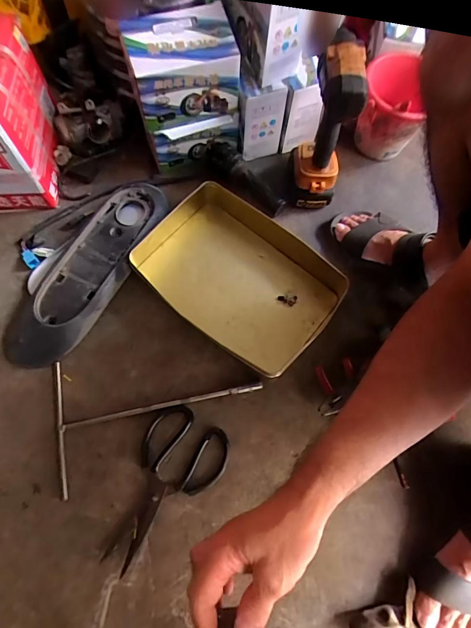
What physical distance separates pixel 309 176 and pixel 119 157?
1.172 feet

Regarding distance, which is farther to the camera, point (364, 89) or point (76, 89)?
point (76, 89)

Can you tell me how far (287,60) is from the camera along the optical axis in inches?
23.65

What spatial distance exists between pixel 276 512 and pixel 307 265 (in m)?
0.43

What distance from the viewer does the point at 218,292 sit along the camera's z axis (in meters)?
0.63

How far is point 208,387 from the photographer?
569 millimetres

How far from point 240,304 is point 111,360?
0.23 metres

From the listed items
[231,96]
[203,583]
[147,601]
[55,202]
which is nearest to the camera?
[203,583]

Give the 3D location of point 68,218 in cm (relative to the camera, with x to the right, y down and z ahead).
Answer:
(-30.0, -17.0, 67.0)

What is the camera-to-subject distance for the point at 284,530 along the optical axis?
0.29 meters

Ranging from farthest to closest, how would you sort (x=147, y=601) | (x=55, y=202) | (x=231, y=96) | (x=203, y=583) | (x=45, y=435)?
(x=55, y=202) → (x=231, y=96) → (x=45, y=435) → (x=147, y=601) → (x=203, y=583)

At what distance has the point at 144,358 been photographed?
1.927 feet

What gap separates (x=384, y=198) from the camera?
727 mm

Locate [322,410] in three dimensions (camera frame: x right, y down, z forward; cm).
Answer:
(13.1, 14.4, 55.9)

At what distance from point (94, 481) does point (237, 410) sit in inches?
8.80

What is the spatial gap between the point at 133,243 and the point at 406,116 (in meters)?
0.51

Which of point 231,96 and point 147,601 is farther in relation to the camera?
point 231,96

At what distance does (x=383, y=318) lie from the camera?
2.113ft

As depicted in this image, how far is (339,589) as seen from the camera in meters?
0.50

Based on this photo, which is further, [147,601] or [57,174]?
[57,174]

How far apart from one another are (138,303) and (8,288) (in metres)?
0.23

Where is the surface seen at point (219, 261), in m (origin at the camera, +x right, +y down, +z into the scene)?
(-0.027, -0.091, 0.648)

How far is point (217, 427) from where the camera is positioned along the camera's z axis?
551mm
